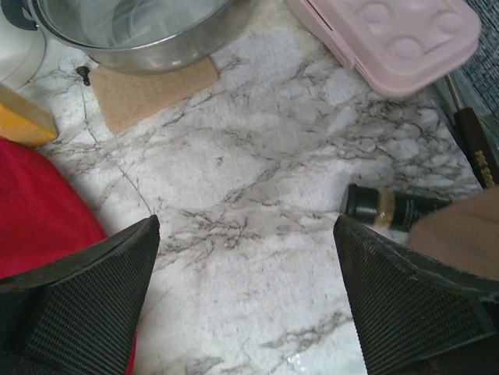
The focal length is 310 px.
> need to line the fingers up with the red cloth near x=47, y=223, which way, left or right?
Left, that's it.
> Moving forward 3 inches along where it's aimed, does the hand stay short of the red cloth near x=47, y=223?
Yes
